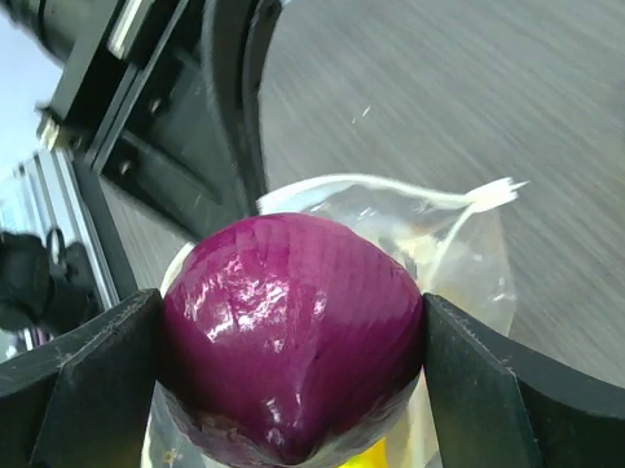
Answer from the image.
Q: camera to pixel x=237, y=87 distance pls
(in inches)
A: Somewhere near 8.0 inches.
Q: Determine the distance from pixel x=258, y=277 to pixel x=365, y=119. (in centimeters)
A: About 47.6 centimeters, straight-line.
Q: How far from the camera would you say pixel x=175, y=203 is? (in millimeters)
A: Depth: 214 millimeters.
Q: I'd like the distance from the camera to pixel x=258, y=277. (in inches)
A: Looks like 4.7 inches.
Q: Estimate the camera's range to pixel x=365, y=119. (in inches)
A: It's about 22.4 inches away.
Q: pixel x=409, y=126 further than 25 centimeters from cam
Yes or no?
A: Yes.
